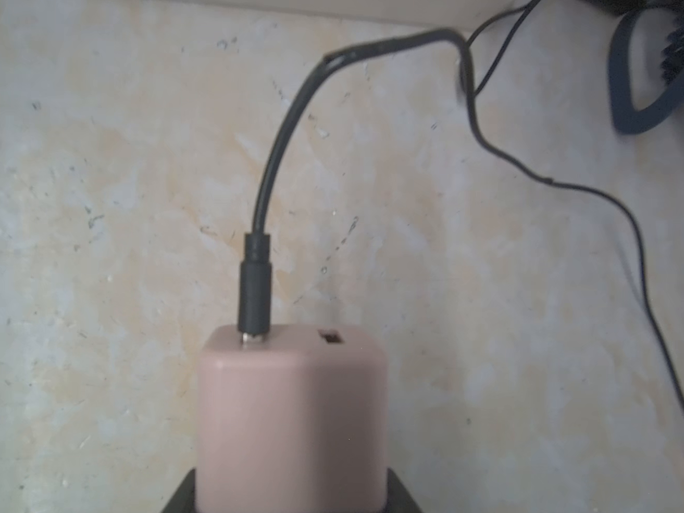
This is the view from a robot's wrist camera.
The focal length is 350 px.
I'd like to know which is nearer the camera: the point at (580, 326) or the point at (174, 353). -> The point at (174, 353)
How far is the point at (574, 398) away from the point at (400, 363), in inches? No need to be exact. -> Approx. 5 inches
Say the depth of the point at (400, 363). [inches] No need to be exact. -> Approx. 7 inches
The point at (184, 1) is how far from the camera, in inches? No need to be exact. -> Approx. 7 inches
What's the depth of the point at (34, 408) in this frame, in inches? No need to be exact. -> Approx. 5 inches
